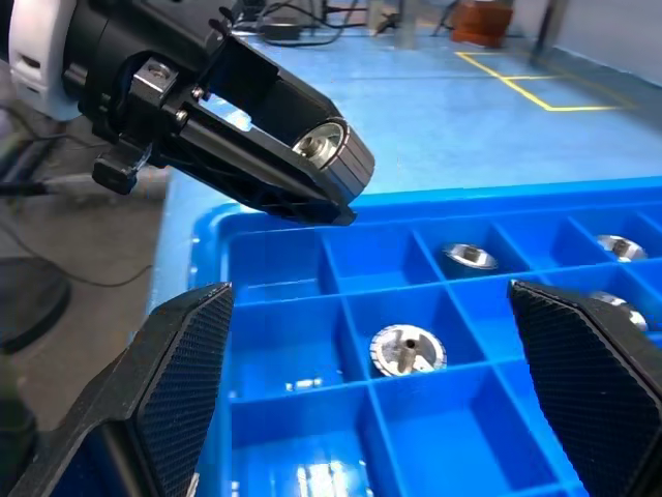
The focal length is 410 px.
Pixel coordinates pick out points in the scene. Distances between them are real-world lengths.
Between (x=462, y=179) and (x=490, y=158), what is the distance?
64 mm

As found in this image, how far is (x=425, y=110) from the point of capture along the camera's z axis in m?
0.56

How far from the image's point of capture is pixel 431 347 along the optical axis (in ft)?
0.65

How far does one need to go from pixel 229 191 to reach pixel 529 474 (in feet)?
0.52

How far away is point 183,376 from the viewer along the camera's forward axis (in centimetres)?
7.1

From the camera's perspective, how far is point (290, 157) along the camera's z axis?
135 millimetres

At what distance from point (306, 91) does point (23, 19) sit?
3.85 inches

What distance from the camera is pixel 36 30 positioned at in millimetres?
117

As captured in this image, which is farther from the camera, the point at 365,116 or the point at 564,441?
the point at 365,116

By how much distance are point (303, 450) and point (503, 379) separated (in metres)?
0.09

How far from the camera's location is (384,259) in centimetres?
25.9

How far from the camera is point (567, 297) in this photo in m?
0.08

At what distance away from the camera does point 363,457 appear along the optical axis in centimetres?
17.6

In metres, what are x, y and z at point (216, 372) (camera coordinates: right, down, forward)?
(-0.024, 0.027, 0.089)

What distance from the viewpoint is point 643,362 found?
0.06 meters

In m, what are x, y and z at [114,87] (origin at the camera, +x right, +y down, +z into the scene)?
(-0.065, -0.049, 0.123)

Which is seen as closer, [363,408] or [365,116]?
[363,408]

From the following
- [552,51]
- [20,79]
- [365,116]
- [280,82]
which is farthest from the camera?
[552,51]

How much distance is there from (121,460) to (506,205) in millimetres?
253

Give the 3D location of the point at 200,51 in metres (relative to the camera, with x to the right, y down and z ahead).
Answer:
(-0.040, -0.062, 0.127)

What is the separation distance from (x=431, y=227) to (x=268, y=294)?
0.11m

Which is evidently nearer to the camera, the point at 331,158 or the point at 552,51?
the point at 331,158

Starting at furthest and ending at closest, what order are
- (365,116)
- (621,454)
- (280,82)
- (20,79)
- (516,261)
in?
(365,116)
(516,261)
(280,82)
(20,79)
(621,454)
